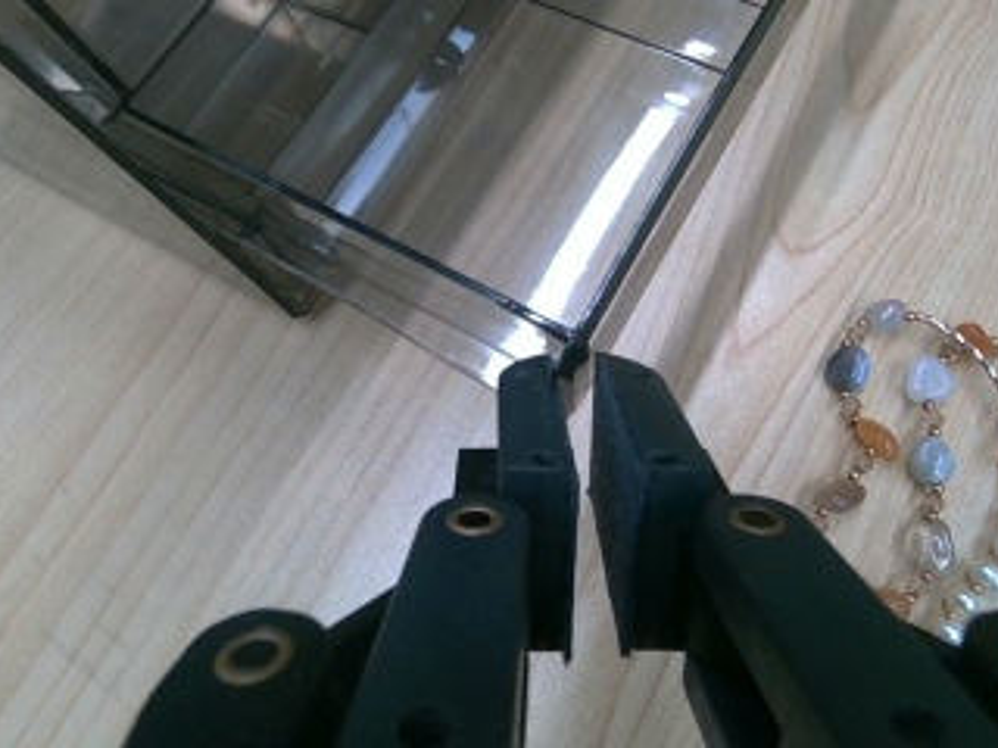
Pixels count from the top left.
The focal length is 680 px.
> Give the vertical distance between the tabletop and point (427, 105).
0.00 meters
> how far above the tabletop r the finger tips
0.04 meters
